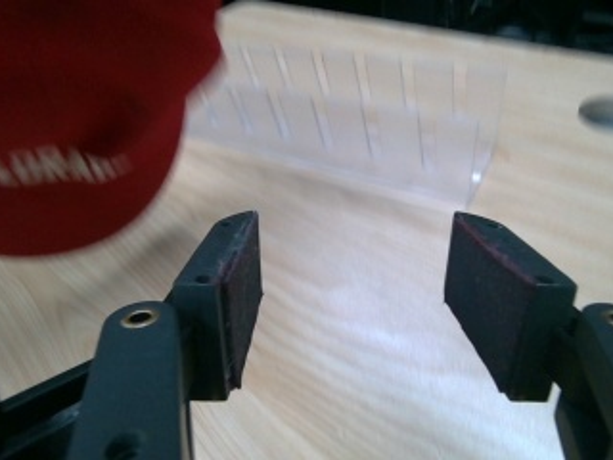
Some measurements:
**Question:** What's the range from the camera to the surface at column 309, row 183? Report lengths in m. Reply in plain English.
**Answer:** Estimated at 0.328 m.

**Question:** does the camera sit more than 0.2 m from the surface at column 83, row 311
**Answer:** Yes.

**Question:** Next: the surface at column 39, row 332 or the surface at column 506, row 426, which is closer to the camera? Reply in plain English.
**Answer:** The surface at column 506, row 426 is closer.

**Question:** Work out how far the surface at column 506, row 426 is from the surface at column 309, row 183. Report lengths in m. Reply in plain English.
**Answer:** Just about 0.209 m.

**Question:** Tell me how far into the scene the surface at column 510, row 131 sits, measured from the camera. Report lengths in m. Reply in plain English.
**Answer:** It's 0.328 m away.

